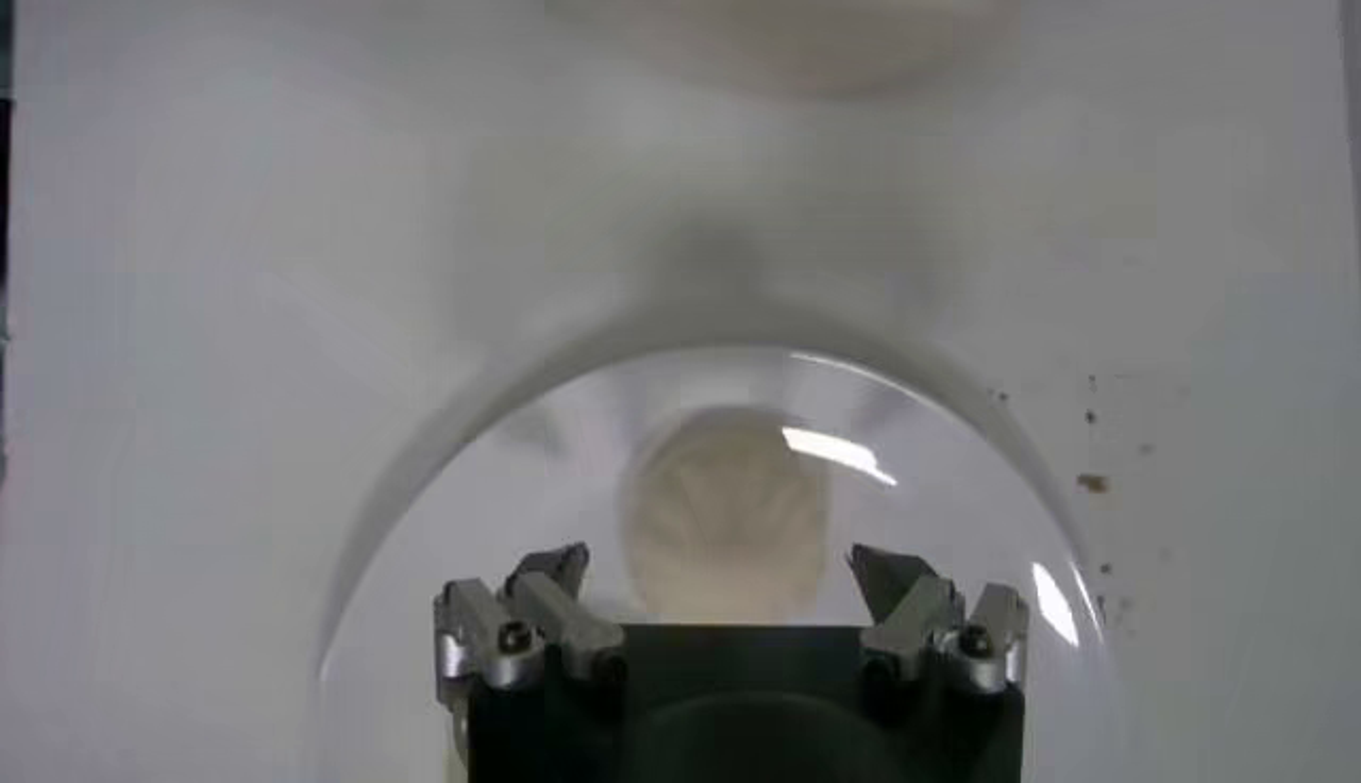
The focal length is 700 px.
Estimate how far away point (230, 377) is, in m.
0.270
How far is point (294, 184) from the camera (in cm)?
27.6
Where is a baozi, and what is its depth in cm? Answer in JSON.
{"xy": [728, 511], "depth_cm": 28.0}
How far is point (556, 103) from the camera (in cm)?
28.9
